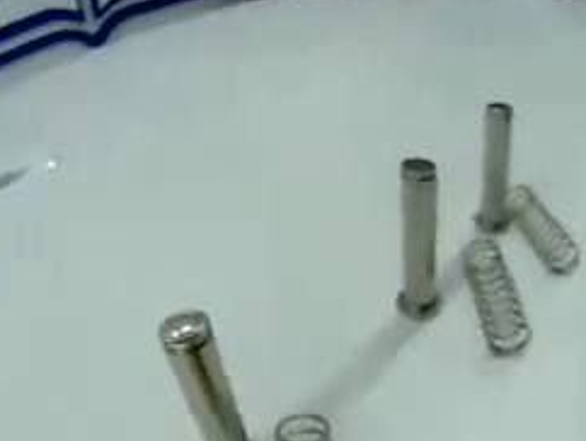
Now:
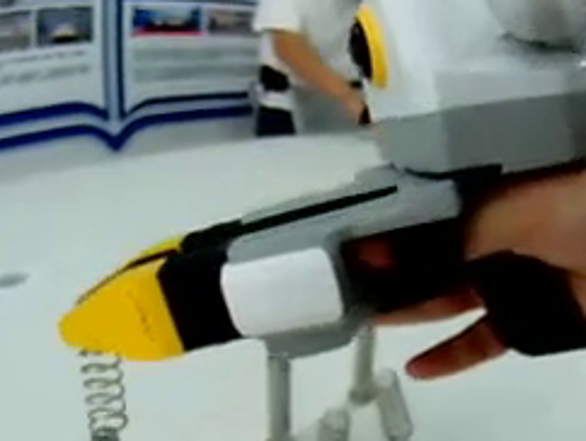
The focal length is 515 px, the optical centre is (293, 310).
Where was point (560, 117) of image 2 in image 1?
moved
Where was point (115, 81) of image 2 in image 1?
out of view
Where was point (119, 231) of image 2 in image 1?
[125, 102]
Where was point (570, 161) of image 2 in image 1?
moved
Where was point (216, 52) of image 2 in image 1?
out of view
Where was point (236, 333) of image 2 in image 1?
moved
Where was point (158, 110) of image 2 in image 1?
out of view
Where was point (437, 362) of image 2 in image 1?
moved
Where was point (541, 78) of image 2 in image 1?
moved
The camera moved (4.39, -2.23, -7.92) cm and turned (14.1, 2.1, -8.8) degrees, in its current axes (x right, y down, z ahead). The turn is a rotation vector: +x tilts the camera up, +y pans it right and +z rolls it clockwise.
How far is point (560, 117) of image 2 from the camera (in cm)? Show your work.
Match in image 1: it moved, so can't triangulate
Depth by eye ≈ 11.9 cm
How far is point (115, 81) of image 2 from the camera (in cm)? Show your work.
Match in image 1: out of view, so can't triangulate
Depth by eye ≈ 208.1 cm
